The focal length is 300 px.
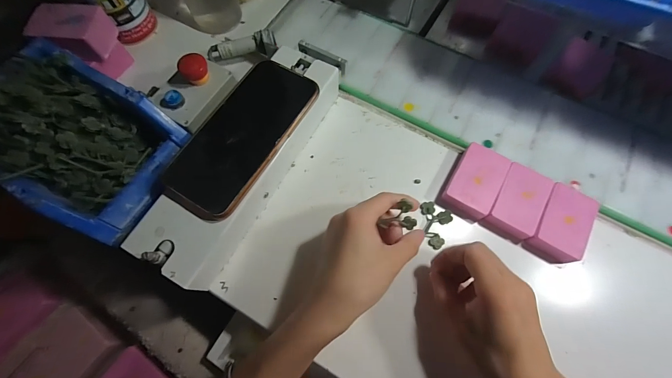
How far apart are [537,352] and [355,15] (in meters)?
0.408

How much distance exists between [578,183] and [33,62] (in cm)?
53.7

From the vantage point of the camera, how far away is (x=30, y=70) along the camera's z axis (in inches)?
10.49

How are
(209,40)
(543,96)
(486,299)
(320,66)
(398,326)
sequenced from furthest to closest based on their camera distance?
(209,40), (543,96), (320,66), (398,326), (486,299)

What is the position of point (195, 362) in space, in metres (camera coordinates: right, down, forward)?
(-0.147, 0.182, 0.311)

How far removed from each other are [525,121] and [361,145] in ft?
0.616

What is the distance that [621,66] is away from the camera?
0.366 m

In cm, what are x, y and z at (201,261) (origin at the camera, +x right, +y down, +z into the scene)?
(-11.1, 6.0, 24.6)

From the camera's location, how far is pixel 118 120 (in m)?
0.282

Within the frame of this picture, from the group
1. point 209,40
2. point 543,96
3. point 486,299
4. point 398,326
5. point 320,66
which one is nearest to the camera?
point 486,299

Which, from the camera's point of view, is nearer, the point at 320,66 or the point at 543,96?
the point at 320,66

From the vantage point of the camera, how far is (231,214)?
10.23 inches

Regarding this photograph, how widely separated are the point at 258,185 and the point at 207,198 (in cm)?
4.4

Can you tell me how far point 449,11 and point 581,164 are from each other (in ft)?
0.840

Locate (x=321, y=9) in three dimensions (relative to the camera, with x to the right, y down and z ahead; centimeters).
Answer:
(-1.9, -24.1, 39.9)

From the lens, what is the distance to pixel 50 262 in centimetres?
36.4

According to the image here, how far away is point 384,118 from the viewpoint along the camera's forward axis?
0.347 metres

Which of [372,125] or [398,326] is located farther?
[372,125]

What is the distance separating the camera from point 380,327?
10.53 inches

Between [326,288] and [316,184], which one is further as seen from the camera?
[316,184]

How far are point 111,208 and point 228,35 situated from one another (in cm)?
27.2

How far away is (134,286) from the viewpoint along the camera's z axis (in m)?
0.332

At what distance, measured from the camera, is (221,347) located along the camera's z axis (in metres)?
0.301
